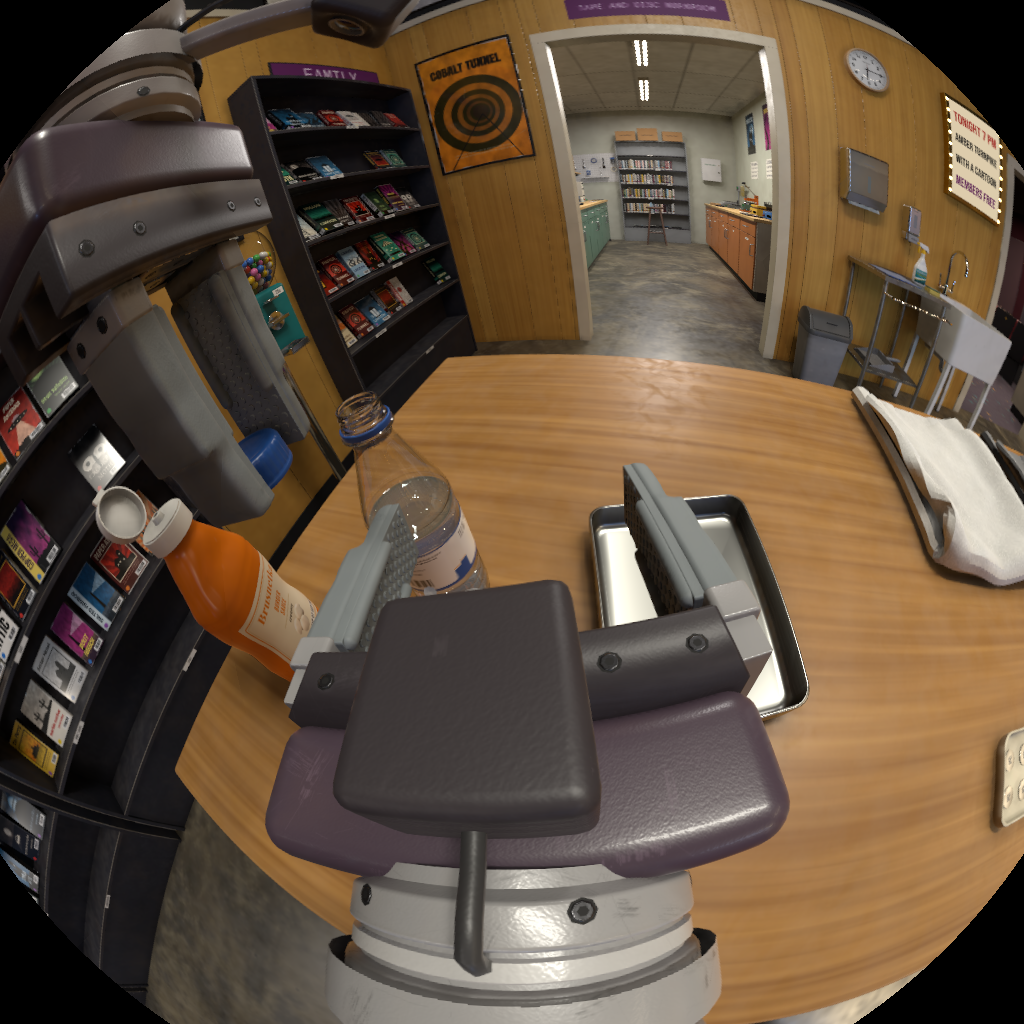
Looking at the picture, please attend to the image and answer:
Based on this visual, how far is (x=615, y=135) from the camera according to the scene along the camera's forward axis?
3932 millimetres

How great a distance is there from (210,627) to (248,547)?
6.9 centimetres

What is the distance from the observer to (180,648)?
88.0 cm

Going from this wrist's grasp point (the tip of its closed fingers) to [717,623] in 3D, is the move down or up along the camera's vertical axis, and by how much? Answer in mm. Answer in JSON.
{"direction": "down", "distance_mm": 23}

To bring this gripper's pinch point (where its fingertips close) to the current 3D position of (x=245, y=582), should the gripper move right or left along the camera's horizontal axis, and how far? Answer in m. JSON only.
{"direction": "left", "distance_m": 0.189}

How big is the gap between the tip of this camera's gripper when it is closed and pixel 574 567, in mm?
180

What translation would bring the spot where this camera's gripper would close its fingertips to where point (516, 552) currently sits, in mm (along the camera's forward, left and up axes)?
(186, -3, -38)

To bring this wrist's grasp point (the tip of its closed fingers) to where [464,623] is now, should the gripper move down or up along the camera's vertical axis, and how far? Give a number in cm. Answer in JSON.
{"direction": "down", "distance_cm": 1.6}

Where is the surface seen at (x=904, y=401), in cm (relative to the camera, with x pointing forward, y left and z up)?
(147.9, -278.8, 78.5)

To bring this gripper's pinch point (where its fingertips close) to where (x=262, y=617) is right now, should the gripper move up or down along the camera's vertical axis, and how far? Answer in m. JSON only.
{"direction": "down", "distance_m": 0.077}

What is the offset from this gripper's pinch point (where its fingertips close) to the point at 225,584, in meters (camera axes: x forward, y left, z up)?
(0.035, 0.192, -0.049)

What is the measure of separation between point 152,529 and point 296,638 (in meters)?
0.143

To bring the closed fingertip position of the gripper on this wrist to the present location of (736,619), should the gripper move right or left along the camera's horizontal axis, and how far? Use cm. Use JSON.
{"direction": "right", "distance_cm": 5.3}

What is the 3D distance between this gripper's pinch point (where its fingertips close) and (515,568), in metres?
0.182

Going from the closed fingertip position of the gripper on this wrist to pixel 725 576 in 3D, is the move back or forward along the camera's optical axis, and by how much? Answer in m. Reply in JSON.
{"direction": "back", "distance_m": 0.073}

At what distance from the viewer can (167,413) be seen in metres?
0.065

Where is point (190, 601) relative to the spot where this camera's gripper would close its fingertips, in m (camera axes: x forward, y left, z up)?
(0.018, 0.215, -0.060)

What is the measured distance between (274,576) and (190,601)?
0.267 feet

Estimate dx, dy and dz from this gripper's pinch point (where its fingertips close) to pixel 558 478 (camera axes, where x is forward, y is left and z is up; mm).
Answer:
(242, -50, 36)

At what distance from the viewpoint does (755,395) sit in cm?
44.7
